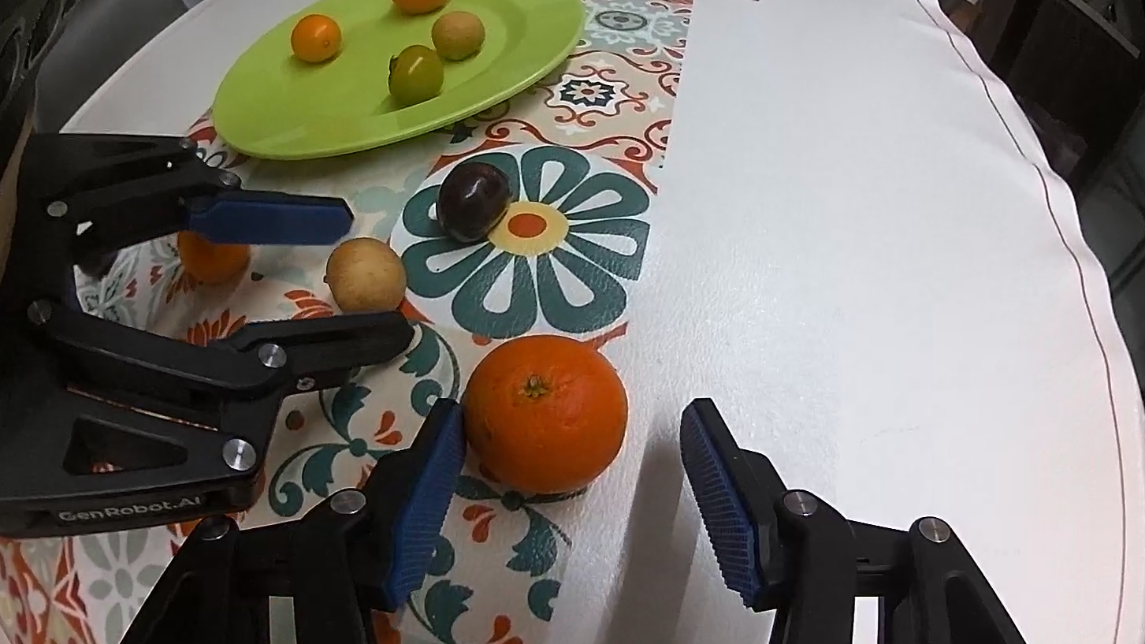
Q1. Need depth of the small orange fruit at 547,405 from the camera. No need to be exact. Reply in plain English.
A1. 4 inches from the camera.

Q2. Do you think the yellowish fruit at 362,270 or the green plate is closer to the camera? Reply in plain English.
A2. The yellowish fruit, it seems.

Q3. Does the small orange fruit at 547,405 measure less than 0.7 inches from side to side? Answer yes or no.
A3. no

